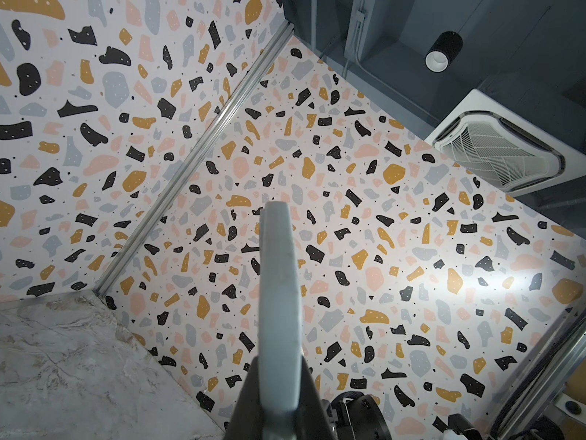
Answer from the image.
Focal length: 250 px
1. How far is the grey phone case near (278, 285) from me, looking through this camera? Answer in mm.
67 mm
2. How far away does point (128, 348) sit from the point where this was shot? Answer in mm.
584 mm
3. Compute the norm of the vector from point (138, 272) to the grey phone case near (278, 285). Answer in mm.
818 mm
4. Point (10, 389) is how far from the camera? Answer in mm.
350 mm
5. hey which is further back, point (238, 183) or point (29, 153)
Point (238, 183)
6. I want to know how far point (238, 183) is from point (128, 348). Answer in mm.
508 mm
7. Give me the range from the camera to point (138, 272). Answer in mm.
720 mm
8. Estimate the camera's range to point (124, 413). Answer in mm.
449 mm
